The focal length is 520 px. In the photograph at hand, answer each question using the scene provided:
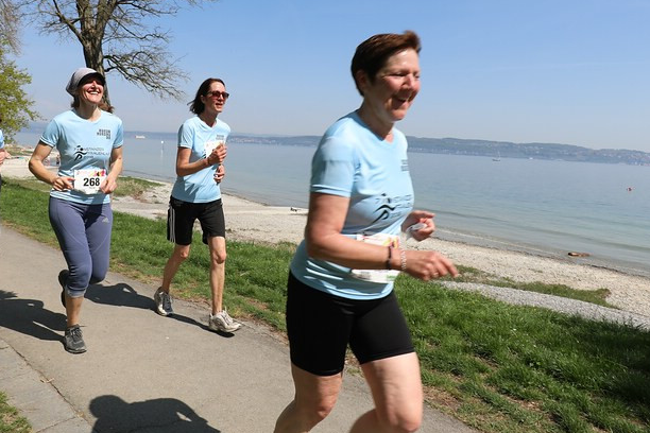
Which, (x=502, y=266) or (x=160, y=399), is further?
(x=502, y=266)

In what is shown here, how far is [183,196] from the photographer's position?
4.89 meters

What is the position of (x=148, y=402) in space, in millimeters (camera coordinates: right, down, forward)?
(-1192, 1238, 3426)

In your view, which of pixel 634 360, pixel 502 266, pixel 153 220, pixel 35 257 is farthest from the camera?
pixel 502 266

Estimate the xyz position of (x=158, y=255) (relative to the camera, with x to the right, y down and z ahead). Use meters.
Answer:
(-2.56, 0.59, 7.70)

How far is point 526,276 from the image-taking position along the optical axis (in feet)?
52.2

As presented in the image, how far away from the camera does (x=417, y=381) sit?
7.79 ft

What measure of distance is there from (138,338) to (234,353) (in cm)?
89

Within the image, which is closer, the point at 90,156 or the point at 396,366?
the point at 396,366

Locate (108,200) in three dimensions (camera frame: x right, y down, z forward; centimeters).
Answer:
(-186, -14, 421)

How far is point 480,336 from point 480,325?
359 mm

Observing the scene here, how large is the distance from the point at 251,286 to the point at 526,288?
8.17m

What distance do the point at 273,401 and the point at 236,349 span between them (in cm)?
95

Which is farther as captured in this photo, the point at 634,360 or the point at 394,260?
the point at 634,360

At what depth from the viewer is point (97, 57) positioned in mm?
19467

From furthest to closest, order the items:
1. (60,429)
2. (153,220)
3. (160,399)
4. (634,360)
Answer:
(153,220) > (634,360) > (160,399) > (60,429)

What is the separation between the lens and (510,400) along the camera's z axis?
4.14 metres

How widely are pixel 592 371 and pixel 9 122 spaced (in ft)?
81.2

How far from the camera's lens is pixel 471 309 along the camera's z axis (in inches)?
249

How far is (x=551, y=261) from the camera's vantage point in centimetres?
2018

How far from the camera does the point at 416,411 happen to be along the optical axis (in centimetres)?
235

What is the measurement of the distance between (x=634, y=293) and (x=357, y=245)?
1577 cm

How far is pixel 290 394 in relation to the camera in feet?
12.5
